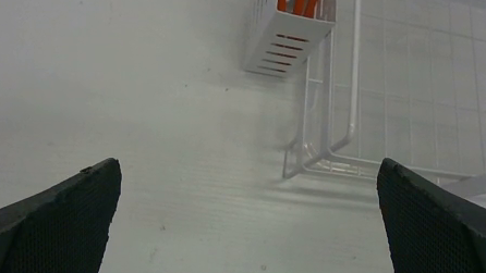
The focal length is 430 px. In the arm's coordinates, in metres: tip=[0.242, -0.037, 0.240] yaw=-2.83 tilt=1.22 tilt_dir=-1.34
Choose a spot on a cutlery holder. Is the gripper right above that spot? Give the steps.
Cutlery holder: pixel (283, 38)
Going straight down, the gripper lands at: (190, 244)
Error right in the picture ≈ 0.058 m
Error up in the picture ≈ 0.157 m
Picture right, in the arm's axes = (cos(yaw), sin(yaw)) = (cos(-2.83), sin(-2.83)) = (-0.952, -0.307)
Picture up, in the arm's axes = (-sin(yaw), cos(yaw)) = (0.307, -0.952)
Move = error right × picture right + error up × picture up = 0.058 × (-0.952, -0.307) + 0.157 × (0.307, -0.952) = (-0.007, -0.167) m
Target = tip + move = (0.242, -0.037) + (-0.007, -0.167) = (0.235, -0.204) m
Distance to move = √((-0.007)² + (-0.167)²) = 0.167 m
Lined up (within 0.02 m)? 0.167 ≥ 0.02, so no
